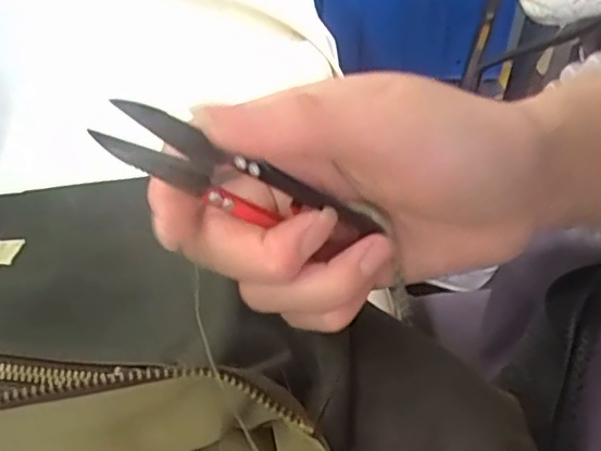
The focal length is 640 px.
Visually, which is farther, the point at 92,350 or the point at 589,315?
the point at 589,315

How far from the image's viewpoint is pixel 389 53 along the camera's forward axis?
5.545 feet

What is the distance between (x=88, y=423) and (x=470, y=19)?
1747 millimetres

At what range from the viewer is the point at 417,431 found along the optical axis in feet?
0.762

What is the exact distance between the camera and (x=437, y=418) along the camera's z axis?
236mm

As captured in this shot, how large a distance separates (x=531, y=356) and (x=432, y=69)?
1509 mm

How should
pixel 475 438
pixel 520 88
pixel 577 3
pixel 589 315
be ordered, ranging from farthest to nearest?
pixel 520 88 → pixel 577 3 → pixel 589 315 → pixel 475 438

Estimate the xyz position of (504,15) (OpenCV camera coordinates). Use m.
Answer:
(0.516, -0.530, 1.658)

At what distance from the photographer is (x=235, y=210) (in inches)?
7.99

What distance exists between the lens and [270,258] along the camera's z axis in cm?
19.7

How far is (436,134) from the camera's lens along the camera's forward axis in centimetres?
19.4

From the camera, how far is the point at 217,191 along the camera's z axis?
199 millimetres

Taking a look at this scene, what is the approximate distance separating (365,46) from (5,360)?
1.521 meters

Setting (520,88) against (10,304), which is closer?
(10,304)

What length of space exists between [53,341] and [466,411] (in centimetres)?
15.6

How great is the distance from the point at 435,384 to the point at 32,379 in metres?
0.150

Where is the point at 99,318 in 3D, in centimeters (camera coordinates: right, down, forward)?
(-7.8, 3.6, 24.8)

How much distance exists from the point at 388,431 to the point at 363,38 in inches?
59.18

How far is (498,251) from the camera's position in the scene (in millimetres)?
231

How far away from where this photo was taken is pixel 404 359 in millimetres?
256

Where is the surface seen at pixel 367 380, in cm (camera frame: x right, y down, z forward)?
(2.6, 6.0, 24.6)

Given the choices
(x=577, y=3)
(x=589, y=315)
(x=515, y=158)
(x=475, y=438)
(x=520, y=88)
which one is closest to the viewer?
(x=515, y=158)

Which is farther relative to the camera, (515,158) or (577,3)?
(577,3)
